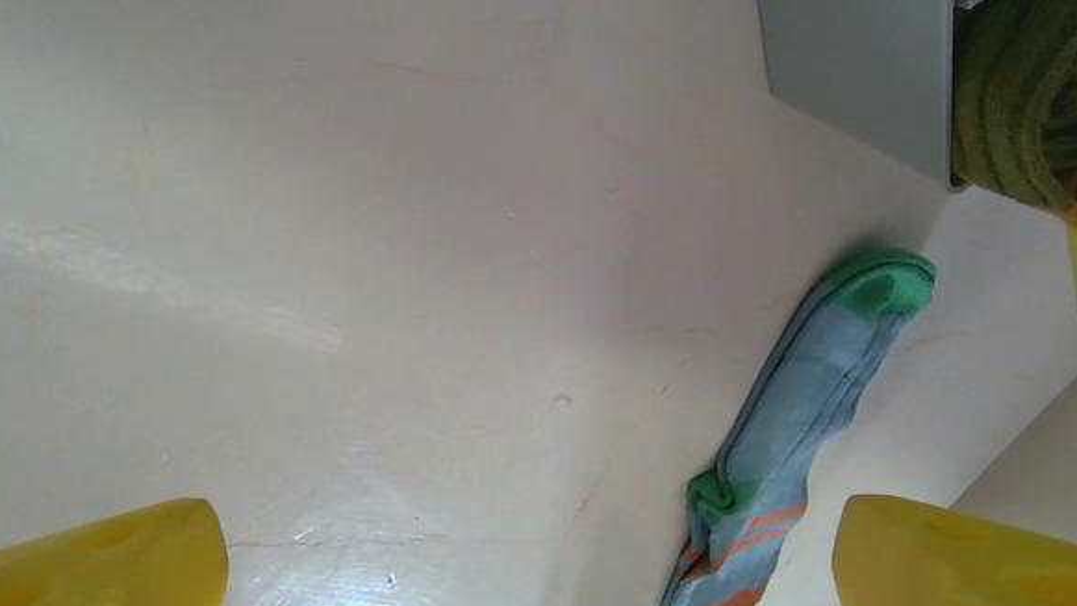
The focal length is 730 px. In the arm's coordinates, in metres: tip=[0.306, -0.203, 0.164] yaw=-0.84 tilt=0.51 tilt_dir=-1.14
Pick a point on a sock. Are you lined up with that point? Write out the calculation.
Sock: at (747, 501)
Going straight down, the gripper lands at: (274, 135)
Error right in the picture ≈ 0.200 m
Error up in the picture ≈ -0.255 m
Picture right, in the arm's axes = (cos(yaw), sin(yaw)) = (cos(-0.84), sin(-0.84)) = (0.667, -0.745)
Picture up, in the arm's axes = (-sin(yaw), cos(yaw)) = (0.745, 0.667)
Move = error right × picture right + error up × picture up = 0.200 × (0.667, -0.745) + (-0.255) × (0.745, 0.667) = (-0.057, -0.319) m
Target = tip + move = (0.306, -0.203) + (-0.057, -0.319) = (0.249, -0.522) m
Length of the move = √((-0.057)² + (-0.319)²) = 0.324 m
Lined up (within 0.02 m)? 0.324 ≥ 0.02, so no
